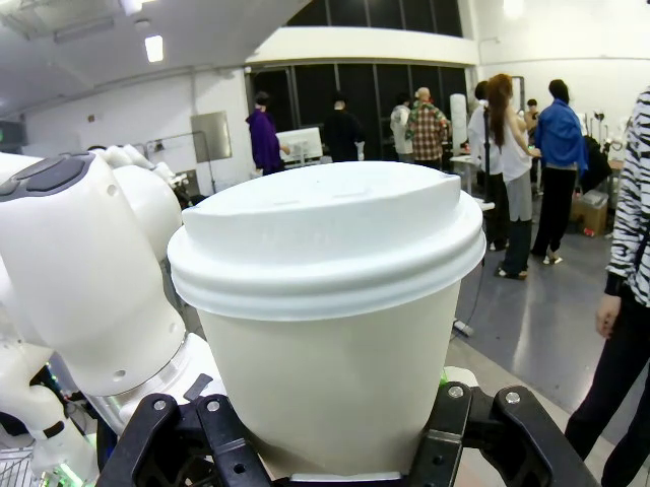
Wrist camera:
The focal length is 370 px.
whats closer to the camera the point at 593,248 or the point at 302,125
the point at 593,248
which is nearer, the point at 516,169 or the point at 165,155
the point at 516,169
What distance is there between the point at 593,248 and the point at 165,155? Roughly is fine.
627 centimeters
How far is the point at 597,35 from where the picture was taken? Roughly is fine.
430 centimeters
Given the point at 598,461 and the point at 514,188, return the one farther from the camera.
the point at 514,188
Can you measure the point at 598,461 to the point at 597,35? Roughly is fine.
670 centimeters
